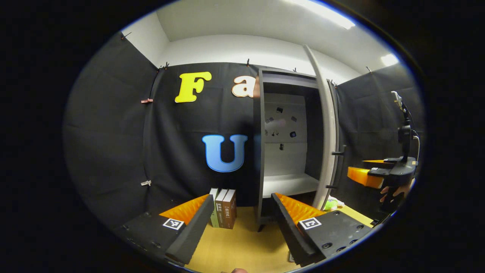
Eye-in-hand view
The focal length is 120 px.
Operator: Let me know whether the open cabinet at x=288, y=151 is farther from the camera than 50 cm.
Robot: yes
Operator: For the spot at x=257, y=214 and the spot at x=224, y=98, which is farther from the camera? Use a full sentence.
Robot: Comparing the spot at x=257, y=214 with the spot at x=224, y=98, the object at greater depth is the spot at x=224, y=98.
Operator: Which is the more distant of the spot at x=164, y=99 and the spot at x=218, y=204? Use a full sentence.
Robot: Of the spot at x=164, y=99 and the spot at x=218, y=204, the camera is farther from the spot at x=164, y=99.
Operator: Which is nearer to the camera, would you say: the spot at x=142, y=172 or the spot at x=173, y=62? Use a full sentence.
Robot: For the spot at x=142, y=172 versus the spot at x=173, y=62, closer to the camera is the spot at x=142, y=172.
Operator: Find the depth of the spot at x=291, y=87. Measure in cm. Use a full sentence.
Robot: The spot at x=291, y=87 has a depth from the camera of 58.1 cm.
